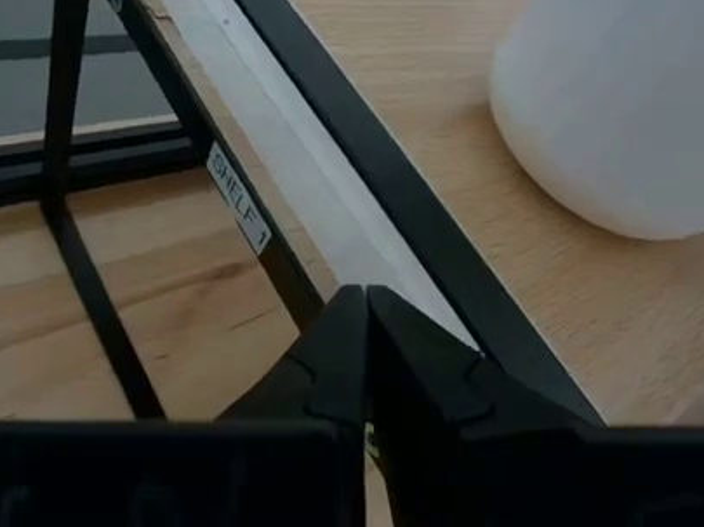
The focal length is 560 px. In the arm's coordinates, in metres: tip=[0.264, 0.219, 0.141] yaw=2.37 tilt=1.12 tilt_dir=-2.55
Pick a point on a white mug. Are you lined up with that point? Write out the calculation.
White mug: at (684, 68)
Spot straight below the gripper: (198, 515)
Gap right in the picture ≈ 0.064 m
Gap up in the picture ≈ 0.058 m
Picture right, in the arm's axes = (cos(yaw), sin(yaw)) = (cos(2.37), sin(2.37)) = (-0.717, 0.697)
Picture up, in the arm's axes = (-sin(yaw), cos(yaw)) = (-0.697, -0.717)
Move = gap right · picture right + gap up · picture up = 0.064 · (-0.717, 0.697) + 0.058 · (-0.697, -0.717) = (-0.086, 0.003) m
New position = tip + move = (0.264, 0.219) + (-0.086, 0.003) = (0.178, 0.222) m
Length of the move = √((-0.086)² + 0.003²) = 0.086 m
Lined up (within 0.02 m)? 0.086 ≥ 0.02, so no
